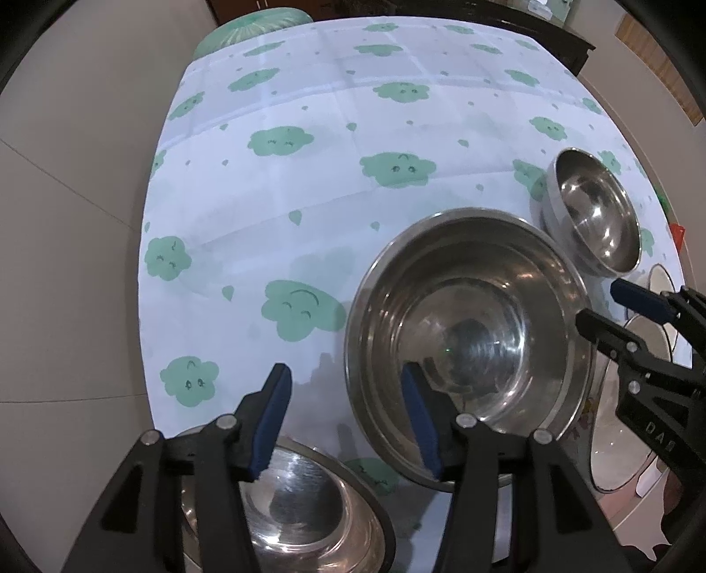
Operator: Work out how far the large steel bowl located at [468, 335] is from the camera's viewpoint.
a. 19.2 cm
b. 33.8 cm
Robot: a
Operator: Work out how far the spot at pixel [258, 148] is from the camera's viewpoint.
a. 110.8 cm
b. 39.5 cm
c. 66.1 cm
d. 23.6 cm
Robot: d
Operator: Work out how far the table located at [309, 185] is from the camera's viewpoint.
a. 22.2 cm
b. 10.1 cm
c. 4.6 cm
Robot: a
Operator: Work out how far the spot at pixel [384, 259] is from the camera's viewpoint.
a. 14.7 cm
b. 29.7 cm
Robot: a
Operator: Work out how far the spot at pixel [238, 381] is from the camera's viewpoint.
a. 10.2 cm
b. 19.9 cm
c. 5.2 cm
Robot: b
Operator: Work out how far the spot at pixel [194, 106] is from the camera's viewpoint.
a. 51.3 cm
b. 194.4 cm
c. 26.4 cm
d. 99.9 cm
Robot: c
